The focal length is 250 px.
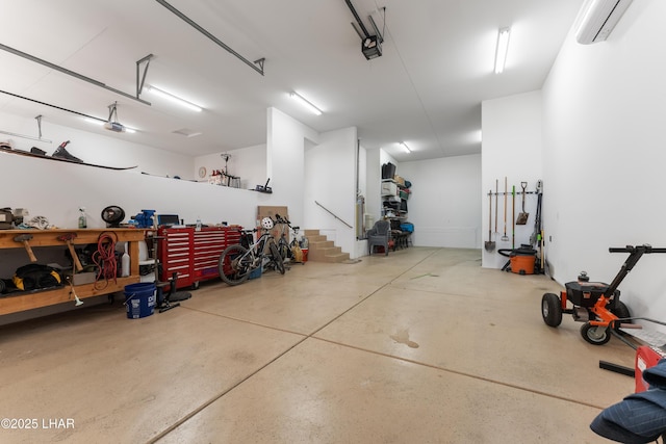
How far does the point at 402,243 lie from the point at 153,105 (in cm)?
891

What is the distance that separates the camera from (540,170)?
16.9 ft

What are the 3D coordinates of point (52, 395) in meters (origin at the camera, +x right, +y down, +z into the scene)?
(-1.63, 1.01, 1.46)

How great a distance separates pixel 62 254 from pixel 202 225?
63.2 inches

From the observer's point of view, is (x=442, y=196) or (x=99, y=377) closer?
(x=99, y=377)

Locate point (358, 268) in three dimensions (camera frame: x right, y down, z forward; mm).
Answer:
(570, 1047, 5605)

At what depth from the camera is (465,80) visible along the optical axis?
485 centimetres

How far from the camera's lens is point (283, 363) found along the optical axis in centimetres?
177

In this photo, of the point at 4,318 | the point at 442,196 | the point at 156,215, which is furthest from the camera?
the point at 442,196

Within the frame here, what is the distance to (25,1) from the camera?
9.78ft

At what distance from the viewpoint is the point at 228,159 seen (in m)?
9.59

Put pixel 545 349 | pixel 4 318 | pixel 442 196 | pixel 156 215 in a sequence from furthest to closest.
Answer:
pixel 442 196 → pixel 156 215 → pixel 4 318 → pixel 545 349

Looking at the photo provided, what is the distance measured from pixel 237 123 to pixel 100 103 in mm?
2870

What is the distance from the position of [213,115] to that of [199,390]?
259 inches

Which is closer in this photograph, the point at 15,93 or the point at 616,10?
the point at 616,10

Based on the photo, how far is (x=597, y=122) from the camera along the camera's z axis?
2.78 meters

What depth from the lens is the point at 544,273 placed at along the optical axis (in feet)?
15.8

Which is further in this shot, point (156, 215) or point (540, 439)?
point (156, 215)

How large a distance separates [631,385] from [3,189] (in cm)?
548

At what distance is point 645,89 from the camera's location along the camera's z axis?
2.05 metres

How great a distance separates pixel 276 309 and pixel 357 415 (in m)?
1.78

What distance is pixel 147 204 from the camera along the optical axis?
3799 millimetres

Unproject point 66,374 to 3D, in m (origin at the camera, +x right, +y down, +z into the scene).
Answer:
(-1.77, 1.02, 1.67)
